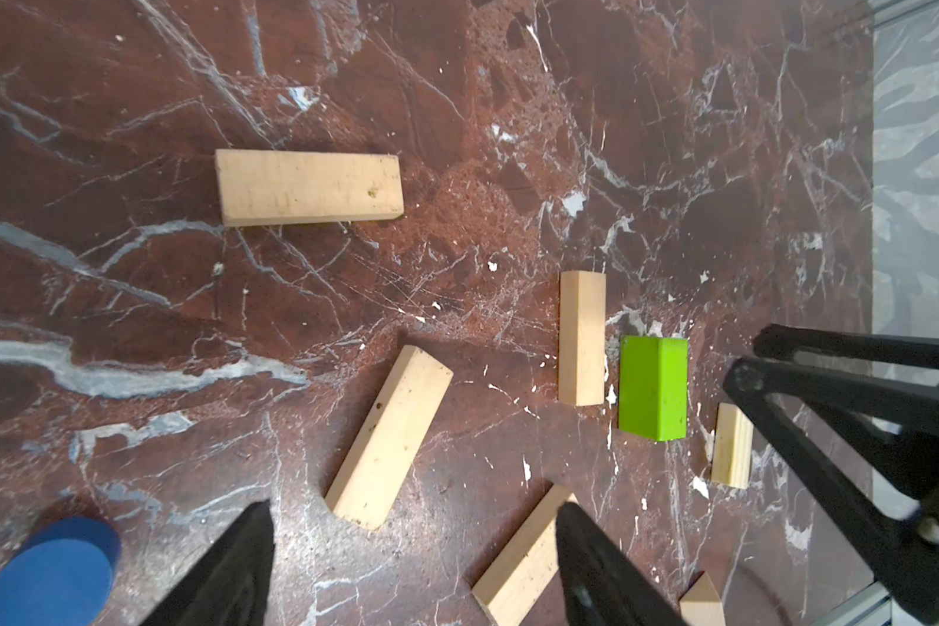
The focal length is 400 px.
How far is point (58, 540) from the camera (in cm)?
12.4
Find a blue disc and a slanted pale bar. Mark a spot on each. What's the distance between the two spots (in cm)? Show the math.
Blue disc: pixel (48, 585), depth ≈ 12.3 cm
Slanted pale bar: pixel (388, 436), depth ≈ 17.8 cm
Offset in the image plane ≈ 10.4 cm
Depth offset = 17.8 - 12.3 = 5.5 cm
Total distance = √(offset in the image plane² + depth offset²) = √(10.4² + 5.5²) = 11.8 cm
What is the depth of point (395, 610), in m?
0.193
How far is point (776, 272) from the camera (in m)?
0.391
